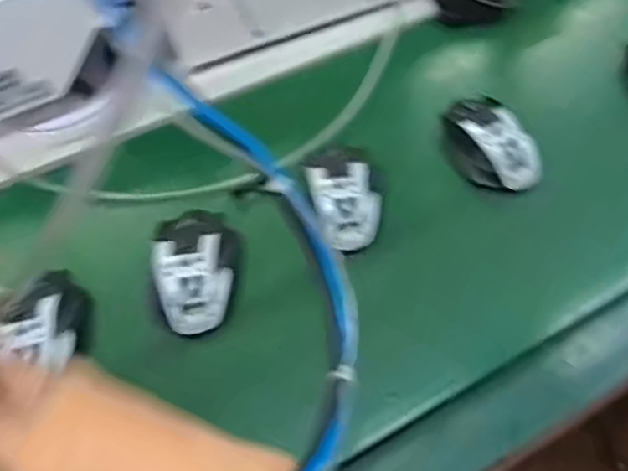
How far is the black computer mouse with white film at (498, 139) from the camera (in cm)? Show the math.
Edge pixels: (441, 145), (537, 145)
True size ~ 9.6 cm
Size in pixels = 537 - 441 = 96 px
Focal length ~ 650 px
Depth = focal length * true size / size in pixels = 650 * 9.6 / 96 = 65.0 cm
